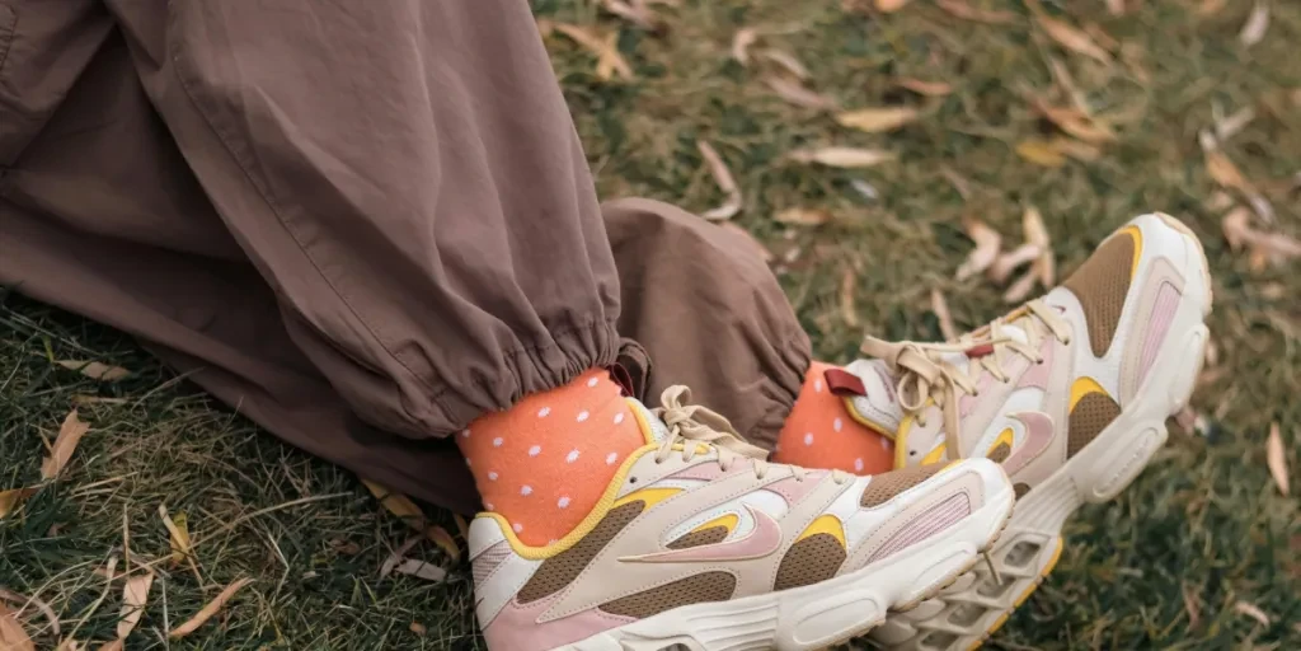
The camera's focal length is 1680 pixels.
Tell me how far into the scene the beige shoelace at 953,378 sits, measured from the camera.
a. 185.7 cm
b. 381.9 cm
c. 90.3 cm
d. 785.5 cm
c.
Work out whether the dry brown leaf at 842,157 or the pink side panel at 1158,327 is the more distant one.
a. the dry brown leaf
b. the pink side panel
a.
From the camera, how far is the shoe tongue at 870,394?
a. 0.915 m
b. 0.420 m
a.
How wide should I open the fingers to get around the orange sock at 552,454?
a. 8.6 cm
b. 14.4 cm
a.
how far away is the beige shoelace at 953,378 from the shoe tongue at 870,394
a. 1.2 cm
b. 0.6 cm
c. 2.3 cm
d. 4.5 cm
d.
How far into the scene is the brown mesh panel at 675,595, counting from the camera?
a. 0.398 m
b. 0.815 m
b.
